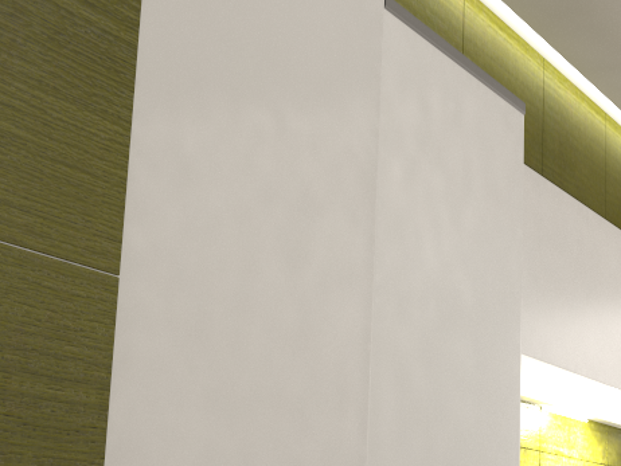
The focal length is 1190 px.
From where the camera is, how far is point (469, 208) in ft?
6.93

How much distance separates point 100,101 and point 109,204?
0.12 metres

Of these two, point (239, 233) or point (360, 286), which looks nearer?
point (239, 233)

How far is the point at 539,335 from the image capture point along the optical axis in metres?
2.62

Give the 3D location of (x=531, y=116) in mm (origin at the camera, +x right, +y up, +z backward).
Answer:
(659, 349, -3539)

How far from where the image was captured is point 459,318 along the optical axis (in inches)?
80.1

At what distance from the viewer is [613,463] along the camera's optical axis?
381 centimetres

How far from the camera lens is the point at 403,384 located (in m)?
1.86

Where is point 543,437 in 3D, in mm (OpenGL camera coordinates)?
(674, -590, -3379)

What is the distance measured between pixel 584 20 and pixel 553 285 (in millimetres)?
947

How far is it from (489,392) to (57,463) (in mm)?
1028

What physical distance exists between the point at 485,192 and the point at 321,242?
56cm

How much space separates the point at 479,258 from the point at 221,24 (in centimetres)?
75

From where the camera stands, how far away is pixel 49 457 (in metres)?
1.25

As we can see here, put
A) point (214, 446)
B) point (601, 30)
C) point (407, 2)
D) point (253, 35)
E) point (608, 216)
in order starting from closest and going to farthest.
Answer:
point (214, 446), point (253, 35), point (407, 2), point (601, 30), point (608, 216)

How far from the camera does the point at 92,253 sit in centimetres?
134

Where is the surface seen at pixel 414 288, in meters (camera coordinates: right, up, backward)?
(0.17, -0.09, -1.92)

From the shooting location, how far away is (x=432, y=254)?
198 cm

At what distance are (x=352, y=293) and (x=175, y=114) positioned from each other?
429 millimetres

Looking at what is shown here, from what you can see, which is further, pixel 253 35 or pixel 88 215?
pixel 253 35

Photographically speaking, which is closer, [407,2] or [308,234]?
[308,234]

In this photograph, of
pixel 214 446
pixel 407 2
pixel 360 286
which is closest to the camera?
pixel 214 446

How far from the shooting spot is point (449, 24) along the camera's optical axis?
3.16 m
